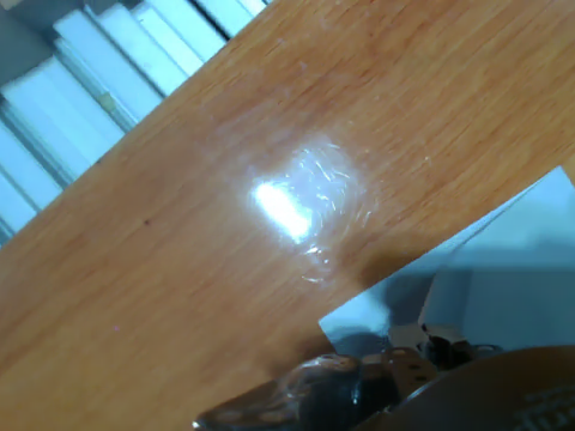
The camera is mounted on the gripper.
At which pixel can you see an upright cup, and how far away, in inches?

not in frame

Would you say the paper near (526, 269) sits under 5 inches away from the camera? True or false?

false

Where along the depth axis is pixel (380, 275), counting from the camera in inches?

11.5

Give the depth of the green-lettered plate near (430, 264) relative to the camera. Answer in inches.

no green-lettered plate in view

